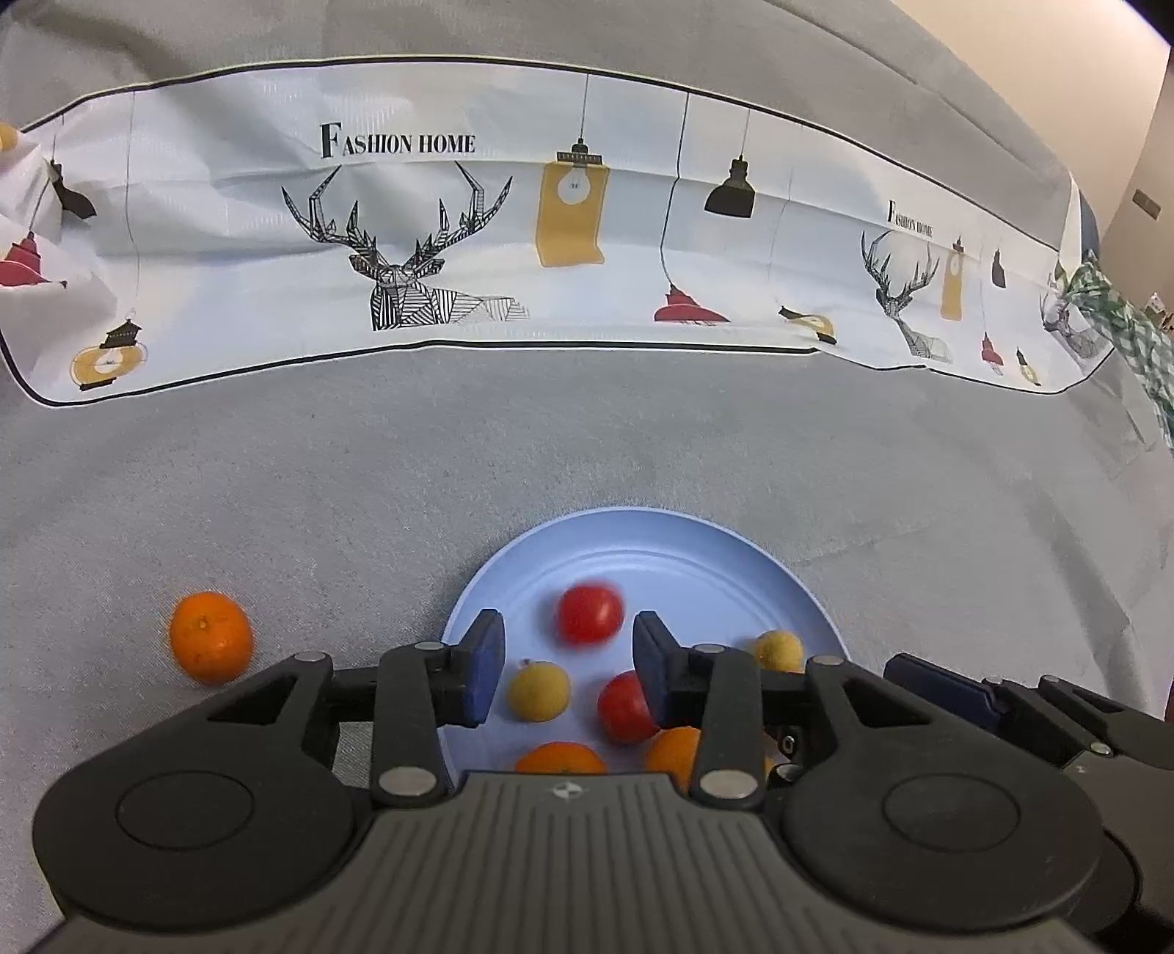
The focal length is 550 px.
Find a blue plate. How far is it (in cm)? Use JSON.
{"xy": [646, 529], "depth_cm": 27.6}
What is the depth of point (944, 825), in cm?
4.4
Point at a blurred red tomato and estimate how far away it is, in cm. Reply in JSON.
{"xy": [589, 613], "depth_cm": 23.6}
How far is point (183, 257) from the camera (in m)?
0.320
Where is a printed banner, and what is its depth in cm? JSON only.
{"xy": [441, 243], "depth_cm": 41.1}
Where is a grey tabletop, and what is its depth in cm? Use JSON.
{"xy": [294, 470], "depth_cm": 26.5}
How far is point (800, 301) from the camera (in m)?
0.545
